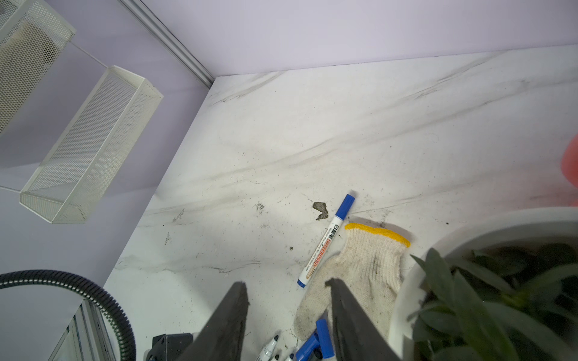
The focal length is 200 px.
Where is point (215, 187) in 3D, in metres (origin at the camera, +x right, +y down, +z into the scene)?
(-0.164, 0.028, 0.470)

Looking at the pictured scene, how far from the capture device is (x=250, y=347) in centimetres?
29.3

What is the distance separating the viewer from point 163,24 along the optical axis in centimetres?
55.9

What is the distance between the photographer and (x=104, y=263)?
23.15 inches

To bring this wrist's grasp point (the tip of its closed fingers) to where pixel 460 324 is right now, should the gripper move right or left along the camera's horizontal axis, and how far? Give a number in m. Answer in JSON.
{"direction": "right", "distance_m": 0.079}

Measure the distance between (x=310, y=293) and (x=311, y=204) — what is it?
118 mm

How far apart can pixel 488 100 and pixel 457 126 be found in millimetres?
44

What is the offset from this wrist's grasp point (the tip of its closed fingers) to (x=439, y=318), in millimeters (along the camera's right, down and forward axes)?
(78, 17, 7)

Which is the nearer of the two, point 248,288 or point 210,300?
point 248,288

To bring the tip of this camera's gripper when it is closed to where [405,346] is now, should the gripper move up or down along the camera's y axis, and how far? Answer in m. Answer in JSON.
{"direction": "down", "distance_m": 0.037}

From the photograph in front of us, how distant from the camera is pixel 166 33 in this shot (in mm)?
573

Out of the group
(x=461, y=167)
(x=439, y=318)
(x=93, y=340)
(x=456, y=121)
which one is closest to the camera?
(x=439, y=318)

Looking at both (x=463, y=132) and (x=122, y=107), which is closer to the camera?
(x=463, y=132)

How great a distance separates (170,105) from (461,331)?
2.459 feet

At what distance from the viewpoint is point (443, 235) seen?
230mm

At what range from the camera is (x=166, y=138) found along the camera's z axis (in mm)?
644

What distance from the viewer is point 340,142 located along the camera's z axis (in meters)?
0.344

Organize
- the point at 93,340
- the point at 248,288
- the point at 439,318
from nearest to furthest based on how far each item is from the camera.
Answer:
1. the point at 439,318
2. the point at 248,288
3. the point at 93,340

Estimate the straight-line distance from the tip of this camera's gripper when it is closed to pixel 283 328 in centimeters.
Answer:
23.9

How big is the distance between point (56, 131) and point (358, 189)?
0.657 m

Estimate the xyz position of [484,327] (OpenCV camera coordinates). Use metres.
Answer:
(0.079, 0.056, 0.080)

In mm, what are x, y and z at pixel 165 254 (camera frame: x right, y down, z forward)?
(-280, 175, 471)

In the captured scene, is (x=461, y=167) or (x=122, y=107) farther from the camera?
(x=122, y=107)

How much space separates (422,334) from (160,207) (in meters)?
0.618

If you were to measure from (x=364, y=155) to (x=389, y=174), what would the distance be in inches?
1.81

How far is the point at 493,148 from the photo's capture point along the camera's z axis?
236 mm

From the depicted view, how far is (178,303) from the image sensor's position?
396 mm
